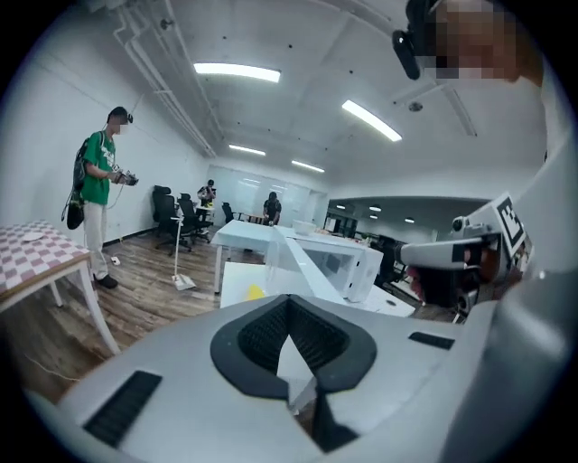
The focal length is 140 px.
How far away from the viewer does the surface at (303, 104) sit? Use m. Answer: 2.609 meters or so.
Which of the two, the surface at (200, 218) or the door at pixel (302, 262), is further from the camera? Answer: Farther: the surface at (200, 218)
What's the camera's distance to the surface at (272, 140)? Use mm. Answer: It's roughly 4648 millimeters from the lens.
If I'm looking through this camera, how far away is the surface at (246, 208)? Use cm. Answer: Depth: 539.4 centimeters.
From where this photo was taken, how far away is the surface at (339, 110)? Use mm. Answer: Depth: 2525 millimeters.
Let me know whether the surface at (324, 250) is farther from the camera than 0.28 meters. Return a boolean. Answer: True
